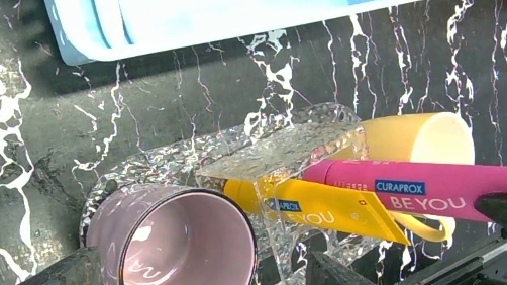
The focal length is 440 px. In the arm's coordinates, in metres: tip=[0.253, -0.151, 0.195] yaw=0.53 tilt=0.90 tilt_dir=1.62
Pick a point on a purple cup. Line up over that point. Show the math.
Purple cup: at (170, 232)
Spot straight below the gripper: (73, 207)
Gap right in the image: about 0.065 m
Gap up in the image: about -0.020 m
Image right, in the arm's axes = (cos(yaw), sin(yaw)) = (cos(0.53), sin(0.53)) = (0.863, 0.506)
Image up, in the arm's axes = (-sin(yaw), cos(yaw)) = (-0.506, 0.863)
Move = gap right * image right + gap up * image up = 0.065 * (0.863, 0.506) + (-0.020) * (-0.506, 0.863) = (0.066, 0.016) m
Goal = tip + move = (0.253, -0.151) + (0.066, 0.016) = (0.319, -0.135) m
Distance to move = sqrt(0.066^2 + 0.016^2) = 0.068 m
Lined up before the move (within 0.02 m)? 0.068 >= 0.02, so no
